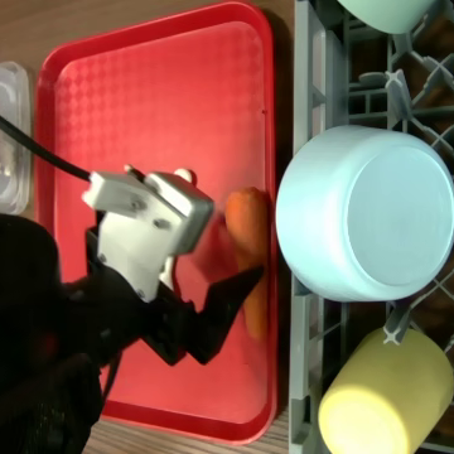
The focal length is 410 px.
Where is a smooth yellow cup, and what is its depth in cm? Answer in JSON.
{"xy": [391, 391], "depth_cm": 23.6}
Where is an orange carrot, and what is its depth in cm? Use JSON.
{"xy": [247, 203], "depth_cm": 34.5}
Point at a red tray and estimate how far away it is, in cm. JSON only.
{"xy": [155, 90], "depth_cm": 42.4}
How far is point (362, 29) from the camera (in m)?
0.329
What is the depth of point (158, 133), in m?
0.421
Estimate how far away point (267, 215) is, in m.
0.354
